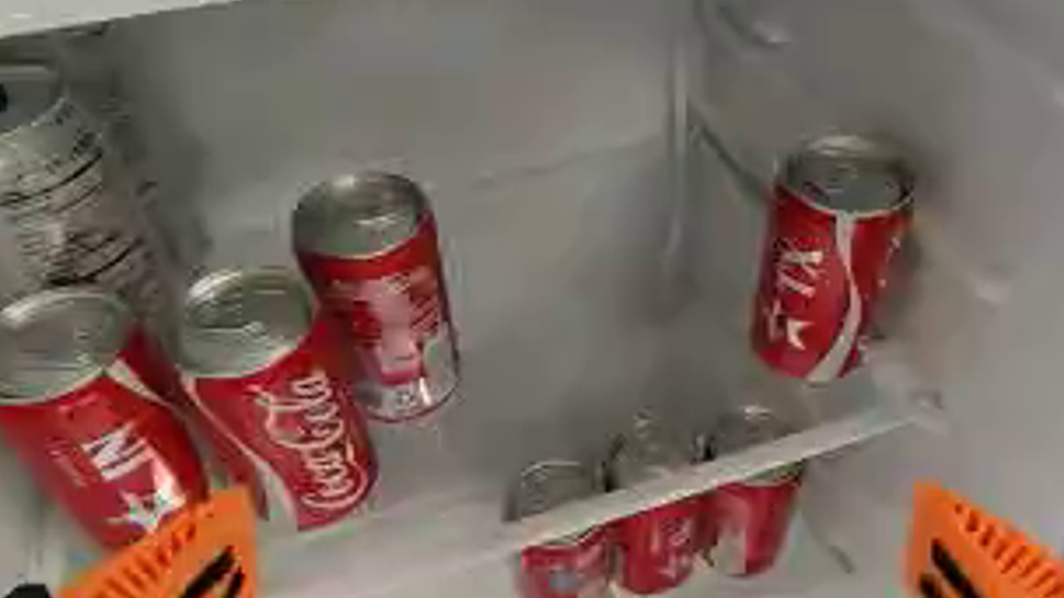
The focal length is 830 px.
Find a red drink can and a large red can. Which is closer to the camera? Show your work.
Red drink can: at (257, 347), depth ~ 28.5 cm
Large red can: at (663, 540), depth ~ 46.1 cm
Depths: 28.5 < 46.1
Closer to the camera: red drink can
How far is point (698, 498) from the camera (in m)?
0.456
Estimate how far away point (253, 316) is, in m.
0.293
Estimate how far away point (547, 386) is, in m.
0.622
